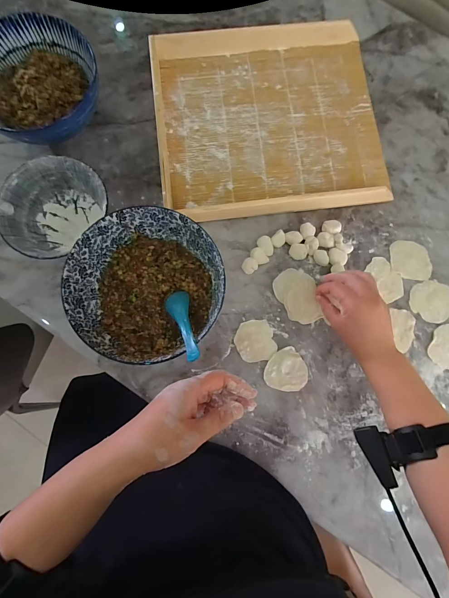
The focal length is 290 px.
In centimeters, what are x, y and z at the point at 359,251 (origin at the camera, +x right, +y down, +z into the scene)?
(23.5, -8.3, 50.4)

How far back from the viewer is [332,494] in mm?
442

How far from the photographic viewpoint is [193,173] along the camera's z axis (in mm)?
508

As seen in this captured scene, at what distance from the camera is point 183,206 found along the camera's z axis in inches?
19.71

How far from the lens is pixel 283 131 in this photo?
522 millimetres

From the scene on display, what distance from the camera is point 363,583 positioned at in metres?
0.506

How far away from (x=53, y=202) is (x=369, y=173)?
0.543 m

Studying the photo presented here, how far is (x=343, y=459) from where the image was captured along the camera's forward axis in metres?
0.452

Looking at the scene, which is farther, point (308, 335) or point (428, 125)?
point (428, 125)

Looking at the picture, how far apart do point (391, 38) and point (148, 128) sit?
50.7cm

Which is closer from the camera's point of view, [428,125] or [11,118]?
[11,118]

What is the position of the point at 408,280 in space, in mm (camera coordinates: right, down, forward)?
(314, -31, 494)

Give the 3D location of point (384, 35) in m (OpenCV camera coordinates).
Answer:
(0.315, -0.519, 0.568)

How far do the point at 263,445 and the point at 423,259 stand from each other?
0.414 meters

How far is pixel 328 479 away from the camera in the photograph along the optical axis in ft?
1.462

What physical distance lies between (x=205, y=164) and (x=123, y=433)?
441 millimetres

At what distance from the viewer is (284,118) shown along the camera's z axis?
1.729ft

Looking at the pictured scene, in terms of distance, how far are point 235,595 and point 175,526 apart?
0.288 feet

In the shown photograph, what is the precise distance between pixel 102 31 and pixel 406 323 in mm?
760

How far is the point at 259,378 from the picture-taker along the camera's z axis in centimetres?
46.6
